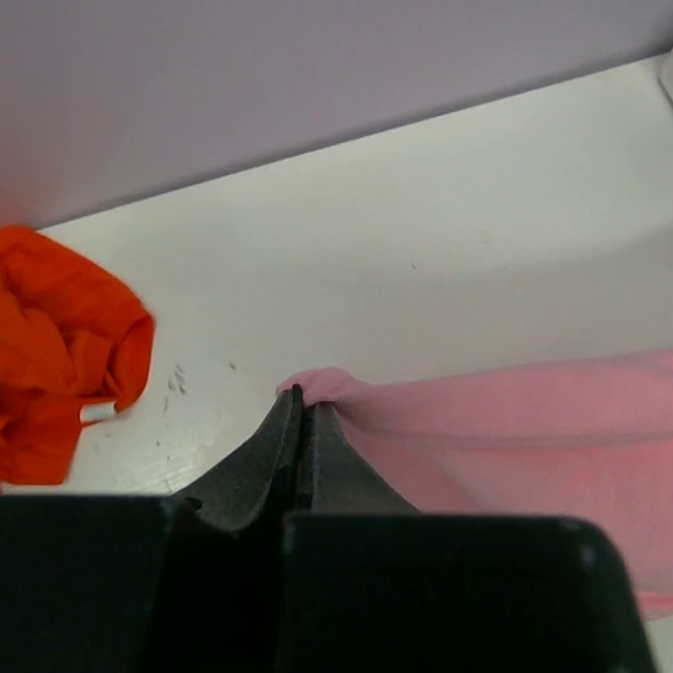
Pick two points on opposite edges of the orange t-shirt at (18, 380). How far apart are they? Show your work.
Real size ~ 21.5 cm
Endpoints: (18, 227), (18, 483)
Size in pixels = 483 - 227 = 256 px
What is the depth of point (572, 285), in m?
0.554
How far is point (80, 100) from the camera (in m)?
0.371
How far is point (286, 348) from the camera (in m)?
0.497
